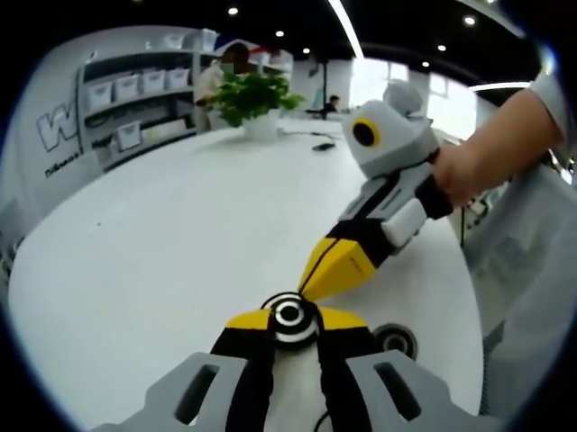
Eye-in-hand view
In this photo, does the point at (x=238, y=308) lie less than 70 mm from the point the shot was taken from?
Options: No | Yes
No

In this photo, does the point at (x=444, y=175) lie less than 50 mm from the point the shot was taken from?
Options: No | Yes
No

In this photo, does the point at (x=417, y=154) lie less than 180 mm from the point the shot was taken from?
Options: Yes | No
Yes

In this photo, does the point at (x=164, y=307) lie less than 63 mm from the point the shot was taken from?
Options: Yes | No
No

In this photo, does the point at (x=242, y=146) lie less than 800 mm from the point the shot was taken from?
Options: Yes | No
Yes

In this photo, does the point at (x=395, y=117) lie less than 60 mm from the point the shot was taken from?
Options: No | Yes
No

